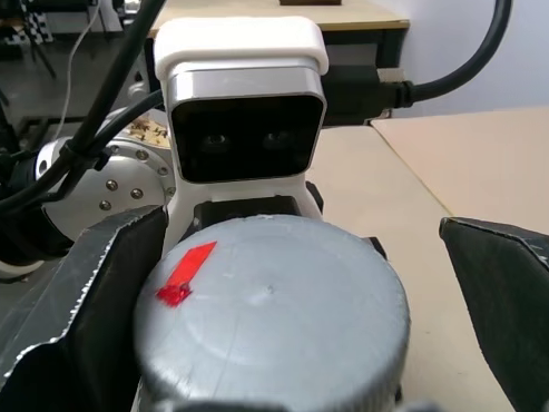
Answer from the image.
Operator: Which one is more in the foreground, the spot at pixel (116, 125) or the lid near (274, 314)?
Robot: the lid near (274, 314)
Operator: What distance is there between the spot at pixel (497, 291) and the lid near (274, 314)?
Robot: 4.1 cm
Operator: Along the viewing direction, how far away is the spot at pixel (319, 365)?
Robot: 6.8 cm
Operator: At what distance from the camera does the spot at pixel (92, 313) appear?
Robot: 6.1 cm
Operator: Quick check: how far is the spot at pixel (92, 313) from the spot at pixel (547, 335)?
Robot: 6.8 cm
